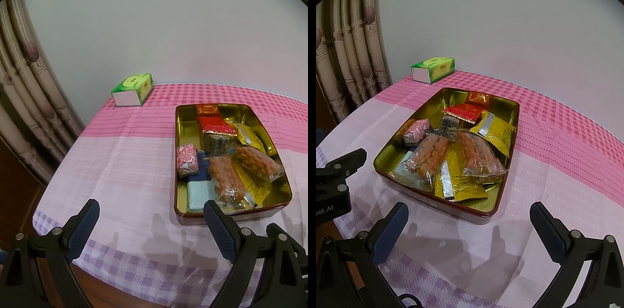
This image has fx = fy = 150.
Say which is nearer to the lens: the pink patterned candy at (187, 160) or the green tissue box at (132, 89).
the pink patterned candy
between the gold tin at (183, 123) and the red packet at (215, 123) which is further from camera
the gold tin
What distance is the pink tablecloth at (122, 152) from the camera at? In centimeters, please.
about 30.8 cm
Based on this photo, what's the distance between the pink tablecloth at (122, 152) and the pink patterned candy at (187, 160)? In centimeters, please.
about 15.3 cm
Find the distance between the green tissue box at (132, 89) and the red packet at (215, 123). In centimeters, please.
about 25.7 cm
